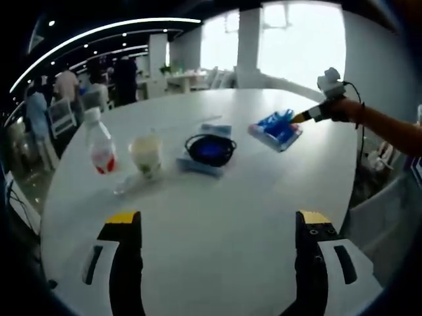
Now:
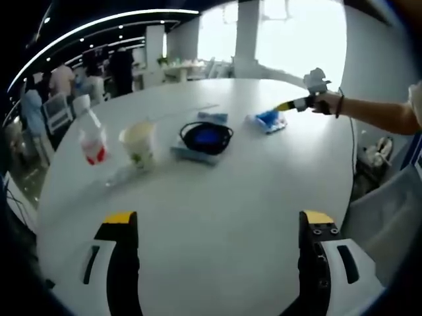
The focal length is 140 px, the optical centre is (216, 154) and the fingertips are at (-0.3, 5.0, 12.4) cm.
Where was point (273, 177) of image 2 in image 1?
[275, 187]
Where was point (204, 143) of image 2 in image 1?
[208, 155]
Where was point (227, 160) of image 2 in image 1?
[230, 171]
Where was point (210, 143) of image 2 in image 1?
[214, 155]
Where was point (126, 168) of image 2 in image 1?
[134, 177]
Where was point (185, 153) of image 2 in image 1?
[191, 165]
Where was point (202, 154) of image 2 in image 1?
[207, 166]
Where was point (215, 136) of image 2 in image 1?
[219, 149]
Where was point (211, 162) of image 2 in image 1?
[215, 173]
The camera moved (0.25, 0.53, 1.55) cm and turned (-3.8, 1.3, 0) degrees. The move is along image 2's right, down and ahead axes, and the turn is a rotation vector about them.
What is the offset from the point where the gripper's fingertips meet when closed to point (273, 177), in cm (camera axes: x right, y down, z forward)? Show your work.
In image 1: (275, 187)
Lens distortion: small
With the camera's turn undone = (275, 187) rotated by (3.8, -1.3, 0) degrees = (271, 177)
Shift in x = 271 - 273 = -2 px, too small to triangulate
Depth by eye: about 25.9 cm
Right of the camera: about 11.2 cm
Down from the camera: about 4.5 cm
Offset = (right, down, depth) - fingertips = (11.2, 4.5, 25.9) - (-0.3, 5.0, 12.4) = (11.5, -0.5, 13.5) cm
Between the fingers? no
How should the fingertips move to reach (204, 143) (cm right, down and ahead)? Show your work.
In image 1: (208, 155)
Lens distortion: small
With the camera's turn undone = (208, 155) rotated by (3.8, -1.3, 0) degrees = (205, 146)
Shift in y = 146 - 143 = 3 px, too small to triangulate
Depth by eye: about 30.7 cm
Right of the camera: about -2.8 cm
Down from the camera: about -2.5 cm
Offset = (right, down, depth) - fingertips = (-2.8, -2.5, 30.7) - (-0.3, 5.0, 12.4) = (-2.5, -7.5, 18.3) cm
Between the fingers? no
